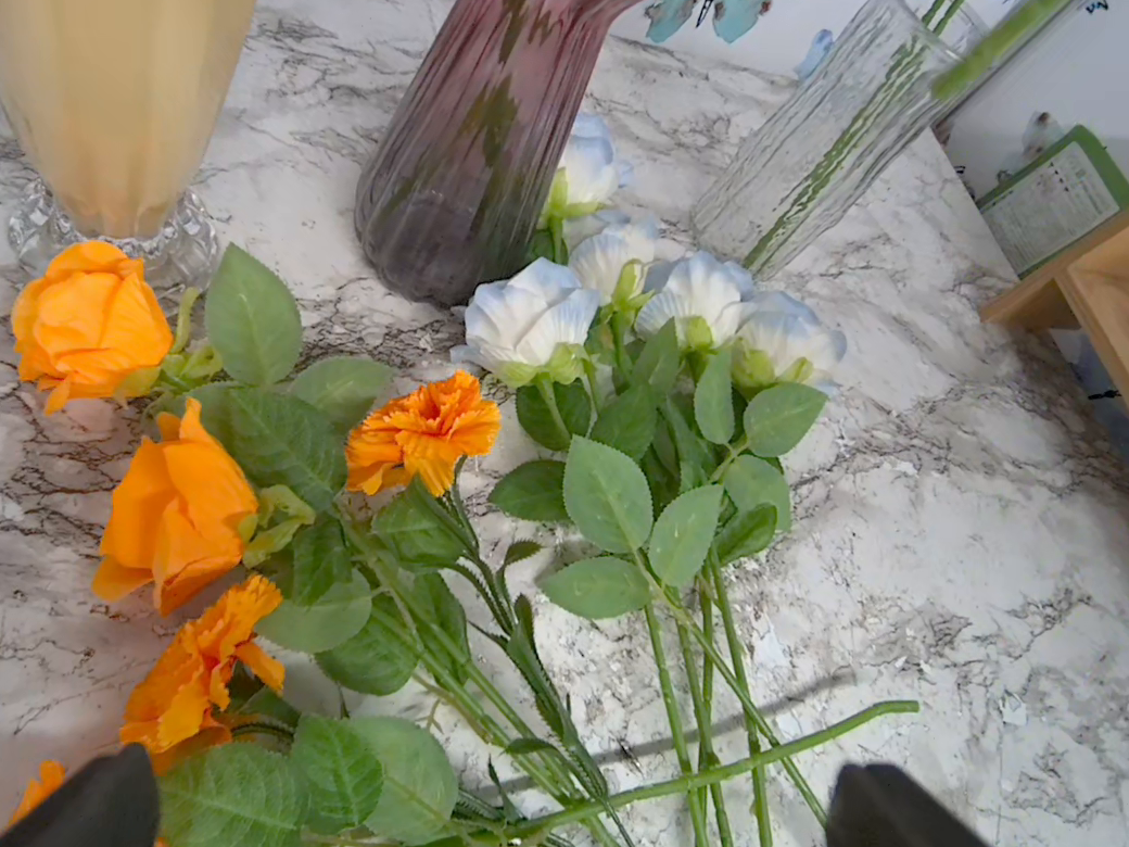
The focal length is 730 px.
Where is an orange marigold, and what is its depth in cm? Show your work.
Location: (440, 425)
Opposite edges: (359, 490), (482, 397)
Size in the image = √((482 - 359)² + (490 - 397)²) = 154 px
Real size ≈ 6.2 cm
Distance = focal length × real size / size in the image = 730 × 6.2 / 154 = 29.4 cm
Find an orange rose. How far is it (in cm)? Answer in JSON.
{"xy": [85, 320], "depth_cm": 29.3}
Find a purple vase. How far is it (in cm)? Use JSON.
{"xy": [454, 185], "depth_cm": 36.3}
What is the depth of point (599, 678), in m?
0.365
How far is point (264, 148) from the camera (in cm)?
43.5
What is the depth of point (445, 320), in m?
0.426
